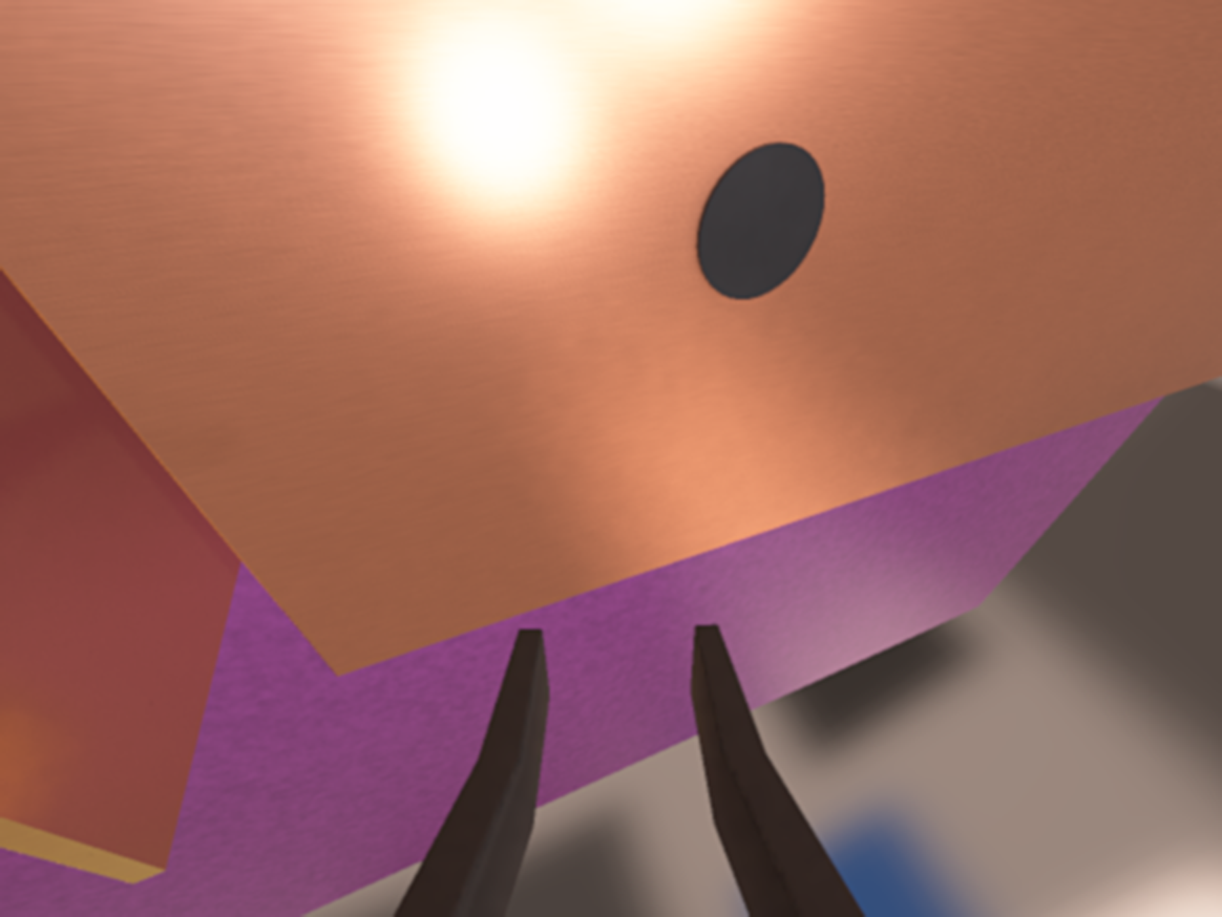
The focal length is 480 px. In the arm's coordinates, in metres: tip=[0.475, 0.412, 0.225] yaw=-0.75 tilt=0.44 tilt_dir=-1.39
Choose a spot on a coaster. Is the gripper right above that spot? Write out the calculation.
Coaster: at (760, 220)
Going straight down, the gripper lands at: (459, 279)
Gap right in the picture: about 0.202 m
Gap up in the picture: about 0.008 m
Picture right, in the arm's axes = (cos(yaw), sin(yaw)) = (cos(-0.75), sin(-0.75)) = (0.732, -0.682)
Picture up, in the arm's axes = (-sin(yaw), cos(yaw)) = (0.682, 0.732)
Move = gap right * picture right + gap up * picture up = 0.202 * (0.732, -0.682) + 0.008 * (0.682, 0.732) = (0.153, -0.132) m
Goal = tip + move = (0.475, 0.412) + (0.153, -0.132) = (0.628, 0.280) m
Length of the move = sqrt(0.153^2 + (-0.132)^2) = 0.202 m
Lined up (within 0.02 m)? 0.202 >= 0.02, so no
